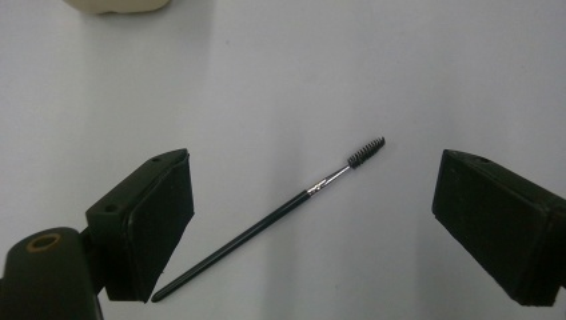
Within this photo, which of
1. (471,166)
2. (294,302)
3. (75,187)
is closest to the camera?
(471,166)

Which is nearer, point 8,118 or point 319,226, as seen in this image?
point 319,226

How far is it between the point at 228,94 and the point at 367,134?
0.095m

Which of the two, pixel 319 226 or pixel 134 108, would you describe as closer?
pixel 319 226

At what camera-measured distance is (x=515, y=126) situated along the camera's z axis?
0.579 ft

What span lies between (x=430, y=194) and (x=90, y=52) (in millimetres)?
251

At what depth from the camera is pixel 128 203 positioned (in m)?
0.067

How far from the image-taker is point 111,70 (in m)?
0.204

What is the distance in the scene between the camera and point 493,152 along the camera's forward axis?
175mm

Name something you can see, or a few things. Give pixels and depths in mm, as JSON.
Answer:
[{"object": "brush", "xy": [267, 223], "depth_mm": 177}]

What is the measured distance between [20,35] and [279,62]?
0.195 meters

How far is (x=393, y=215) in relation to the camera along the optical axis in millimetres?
174

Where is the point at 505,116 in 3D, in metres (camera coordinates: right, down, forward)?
(0.137, -0.027, 0.178)

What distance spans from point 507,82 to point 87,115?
0.279 meters

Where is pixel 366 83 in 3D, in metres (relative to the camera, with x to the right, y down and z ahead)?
(0.054, -0.050, 0.188)

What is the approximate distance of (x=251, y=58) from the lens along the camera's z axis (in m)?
0.197

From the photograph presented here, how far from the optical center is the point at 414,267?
0.169 m

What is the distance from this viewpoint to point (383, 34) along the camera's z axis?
0.629ft
